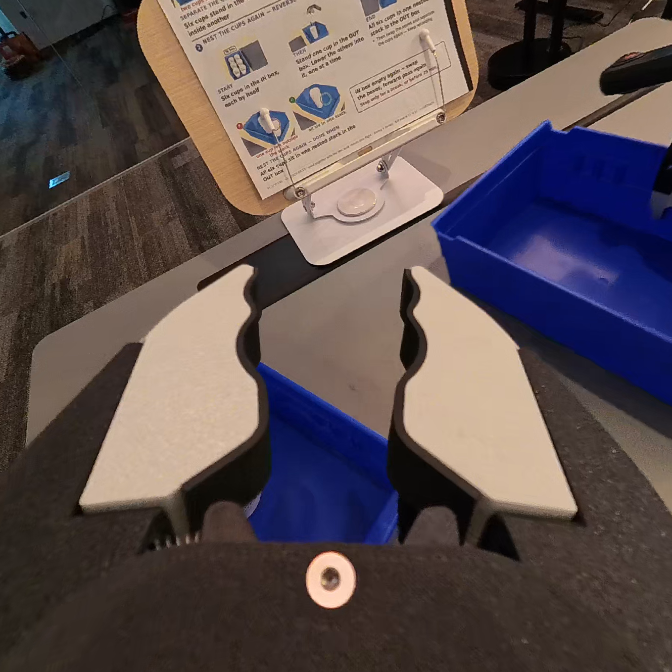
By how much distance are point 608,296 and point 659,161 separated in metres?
0.144

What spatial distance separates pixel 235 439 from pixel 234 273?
0.060 m

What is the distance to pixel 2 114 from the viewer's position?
4134 millimetres

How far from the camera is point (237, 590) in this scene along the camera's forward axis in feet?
0.170

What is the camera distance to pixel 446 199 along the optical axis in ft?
1.900

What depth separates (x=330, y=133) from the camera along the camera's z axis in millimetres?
439

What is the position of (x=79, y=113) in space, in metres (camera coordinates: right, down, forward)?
(-2.340, -2.045, 3.491)

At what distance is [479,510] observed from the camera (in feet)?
0.216

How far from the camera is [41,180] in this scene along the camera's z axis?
2842 millimetres

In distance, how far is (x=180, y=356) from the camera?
8.9 centimetres

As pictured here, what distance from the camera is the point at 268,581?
0.172 ft

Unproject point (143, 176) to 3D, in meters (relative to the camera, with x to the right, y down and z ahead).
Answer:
(-1.206, -1.012, 2.441)

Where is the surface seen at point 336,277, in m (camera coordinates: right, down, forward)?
(0.000, -0.086, 0.554)

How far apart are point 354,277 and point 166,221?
6.110ft

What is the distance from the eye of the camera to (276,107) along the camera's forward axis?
413 millimetres

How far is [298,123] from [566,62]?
58.9 cm

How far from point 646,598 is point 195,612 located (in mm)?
56

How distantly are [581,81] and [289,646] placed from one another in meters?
0.868
